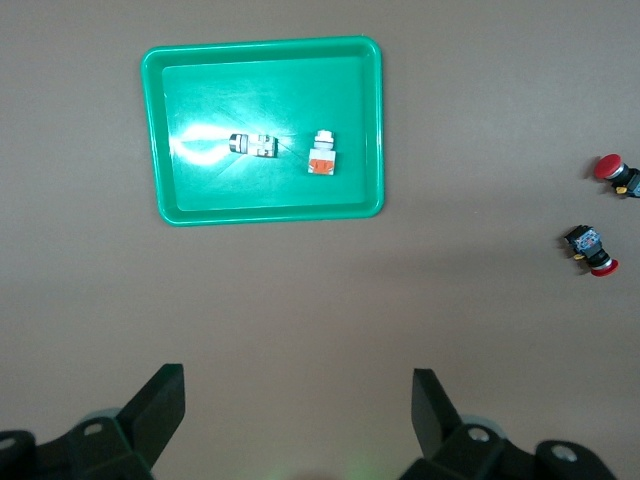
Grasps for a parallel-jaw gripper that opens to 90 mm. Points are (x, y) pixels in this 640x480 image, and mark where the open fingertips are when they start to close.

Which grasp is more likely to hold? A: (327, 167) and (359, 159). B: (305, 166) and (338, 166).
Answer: B

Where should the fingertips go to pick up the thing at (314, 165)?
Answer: [[303, 152], [340, 152]]

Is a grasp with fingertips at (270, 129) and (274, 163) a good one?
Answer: Yes

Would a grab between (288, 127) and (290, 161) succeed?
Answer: No

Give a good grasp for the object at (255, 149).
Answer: [[253, 162], [254, 128]]

